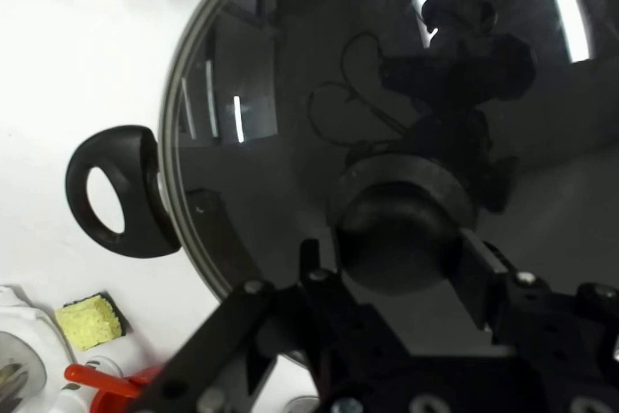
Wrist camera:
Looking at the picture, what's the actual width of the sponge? 6.1 centimetres.
